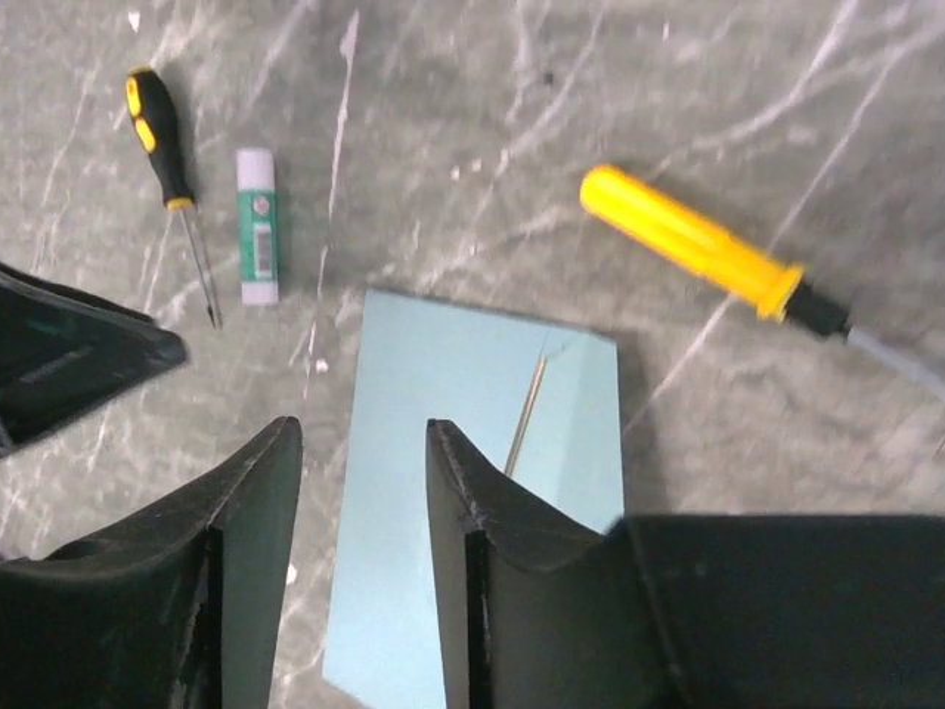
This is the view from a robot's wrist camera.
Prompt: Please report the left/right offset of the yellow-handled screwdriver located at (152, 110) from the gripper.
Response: Left: 13.3 centimeters.

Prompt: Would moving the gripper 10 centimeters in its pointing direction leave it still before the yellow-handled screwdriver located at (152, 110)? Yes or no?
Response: Yes.

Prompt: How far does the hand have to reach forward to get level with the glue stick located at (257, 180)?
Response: 20.4 centimeters.

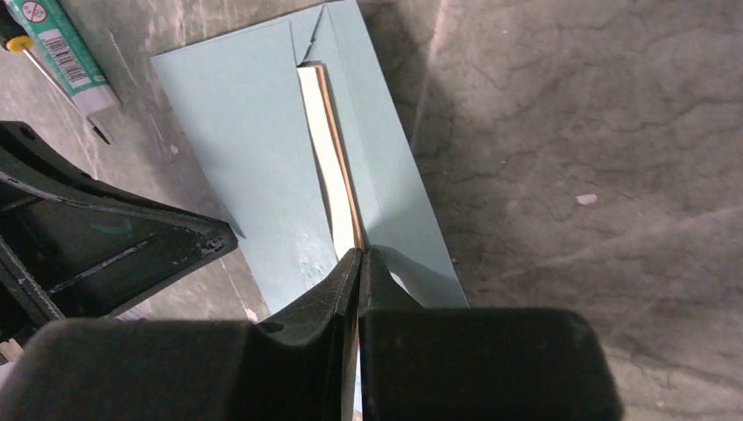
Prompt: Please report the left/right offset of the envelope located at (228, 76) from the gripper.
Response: Left: 5.2 centimeters.

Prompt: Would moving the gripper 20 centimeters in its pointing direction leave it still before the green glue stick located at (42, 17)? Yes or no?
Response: No.

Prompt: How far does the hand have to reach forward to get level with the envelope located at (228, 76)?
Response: 5.0 centimeters.

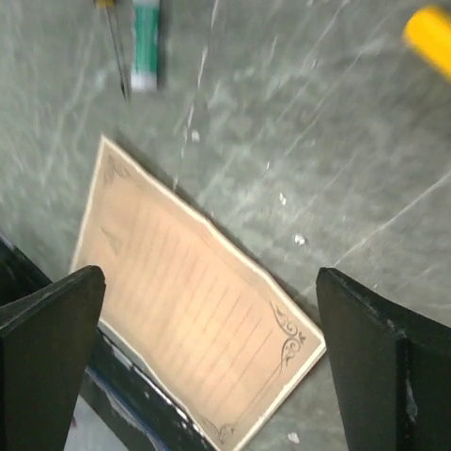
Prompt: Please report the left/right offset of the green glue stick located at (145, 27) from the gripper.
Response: Left: 5.5 centimeters.

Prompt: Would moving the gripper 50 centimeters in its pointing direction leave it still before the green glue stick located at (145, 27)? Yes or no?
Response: No.

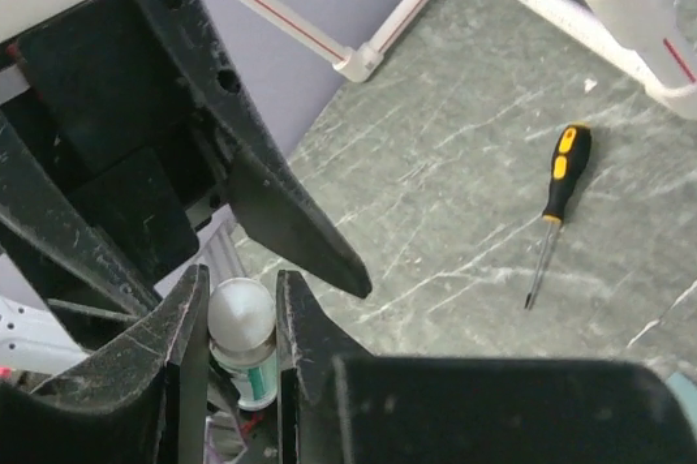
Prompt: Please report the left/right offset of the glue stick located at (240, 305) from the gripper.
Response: Left: 0.2 centimeters.

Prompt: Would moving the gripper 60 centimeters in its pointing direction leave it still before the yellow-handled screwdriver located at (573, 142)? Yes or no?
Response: No.

